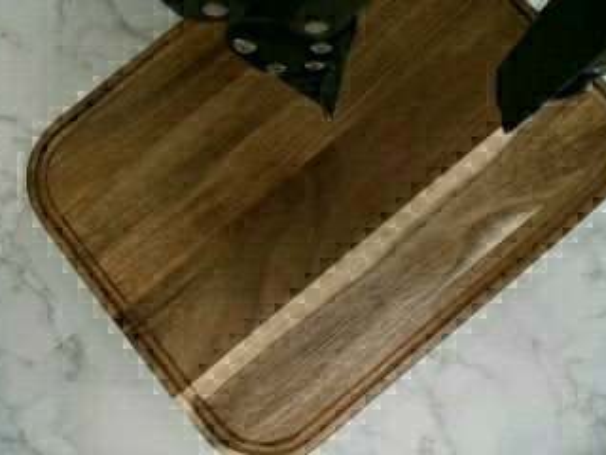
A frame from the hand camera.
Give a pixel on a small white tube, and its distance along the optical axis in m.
No small white tube in this image
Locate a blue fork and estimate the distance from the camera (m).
Not in view
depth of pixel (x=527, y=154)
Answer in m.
0.435
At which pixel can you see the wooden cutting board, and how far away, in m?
(x=322, y=247), 0.430 m
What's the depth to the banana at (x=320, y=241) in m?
Can't see any banana
